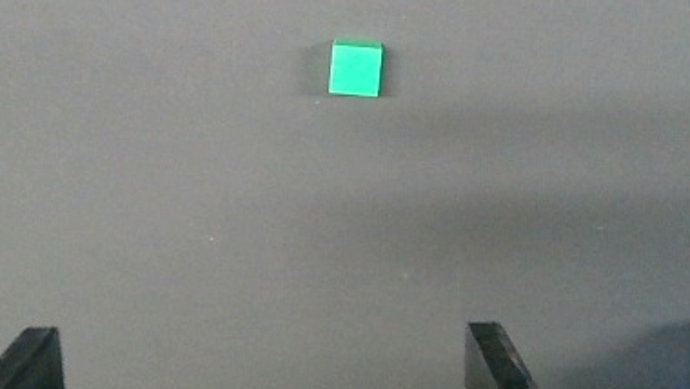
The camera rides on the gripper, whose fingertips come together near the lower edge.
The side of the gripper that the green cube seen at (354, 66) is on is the right.
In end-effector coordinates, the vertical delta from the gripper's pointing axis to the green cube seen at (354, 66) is 6.0 cm up.
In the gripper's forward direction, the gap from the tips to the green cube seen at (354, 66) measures 34.7 cm.
